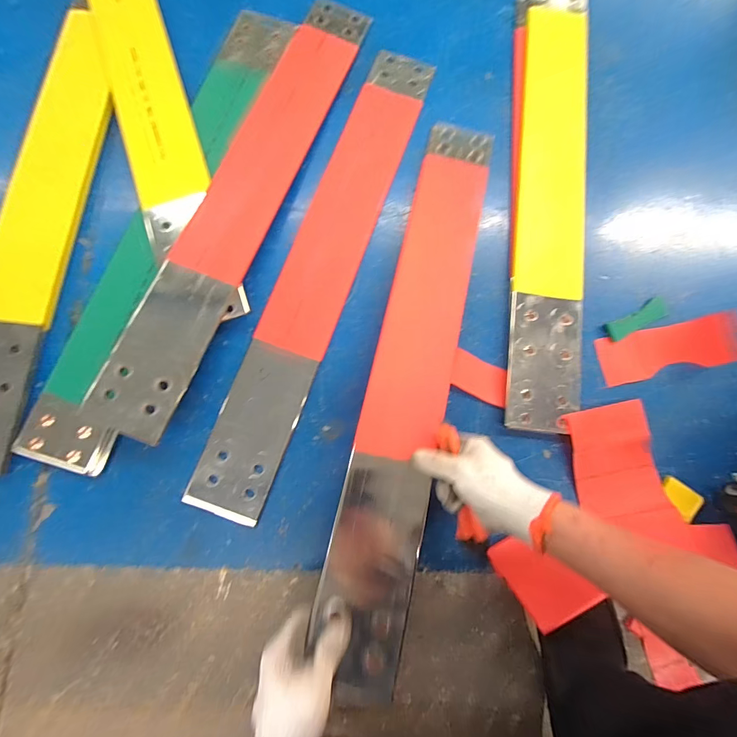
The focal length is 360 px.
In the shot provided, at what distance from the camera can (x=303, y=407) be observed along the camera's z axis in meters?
0.47

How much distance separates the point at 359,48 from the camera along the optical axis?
0.59 meters

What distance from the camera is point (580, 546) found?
12.28 inches

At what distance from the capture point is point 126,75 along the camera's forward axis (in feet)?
1.77

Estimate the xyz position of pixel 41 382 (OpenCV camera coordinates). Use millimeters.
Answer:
(-411, 18, 449)

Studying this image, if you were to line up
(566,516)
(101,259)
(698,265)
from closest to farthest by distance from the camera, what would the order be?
(566,516)
(101,259)
(698,265)

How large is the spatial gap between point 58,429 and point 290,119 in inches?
21.01

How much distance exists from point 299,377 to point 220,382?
10.5 centimetres

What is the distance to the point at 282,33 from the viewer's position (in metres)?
0.59

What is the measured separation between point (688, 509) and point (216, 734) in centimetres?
62.5

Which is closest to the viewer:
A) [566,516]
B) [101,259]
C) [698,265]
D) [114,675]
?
[566,516]

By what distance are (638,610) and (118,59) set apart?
92.9 centimetres

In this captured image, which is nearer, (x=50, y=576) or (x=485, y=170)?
(x=50, y=576)

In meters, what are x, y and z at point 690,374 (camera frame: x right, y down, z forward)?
(0.458, 0.009, 0.513)

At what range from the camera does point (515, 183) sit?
54.4 centimetres

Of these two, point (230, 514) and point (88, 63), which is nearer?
point (230, 514)

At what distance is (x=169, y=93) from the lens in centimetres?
54.3

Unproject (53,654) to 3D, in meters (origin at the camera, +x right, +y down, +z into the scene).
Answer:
(-0.357, 0.324, 0.404)

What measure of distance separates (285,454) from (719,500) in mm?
568

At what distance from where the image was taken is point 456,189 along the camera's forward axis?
0.52 metres

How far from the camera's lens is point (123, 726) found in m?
0.39

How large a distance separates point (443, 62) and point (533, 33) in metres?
0.15

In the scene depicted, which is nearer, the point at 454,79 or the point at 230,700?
the point at 230,700
